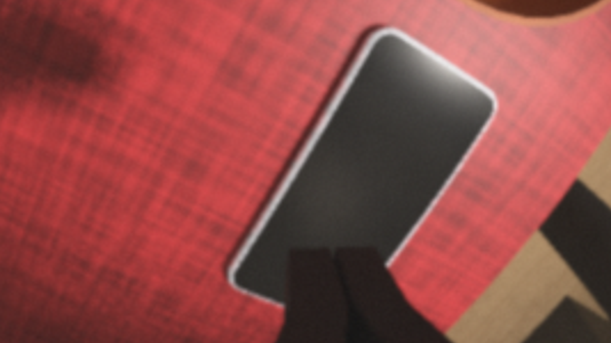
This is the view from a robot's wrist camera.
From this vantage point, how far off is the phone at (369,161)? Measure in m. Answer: About 0.244 m
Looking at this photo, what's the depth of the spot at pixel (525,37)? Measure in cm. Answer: About 23.4 cm
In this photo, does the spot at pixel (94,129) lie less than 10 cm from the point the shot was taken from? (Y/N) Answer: N
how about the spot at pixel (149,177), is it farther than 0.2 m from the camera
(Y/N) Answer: Y
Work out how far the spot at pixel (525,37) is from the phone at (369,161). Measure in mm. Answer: About 103 mm
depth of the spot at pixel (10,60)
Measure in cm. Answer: About 20.7 cm
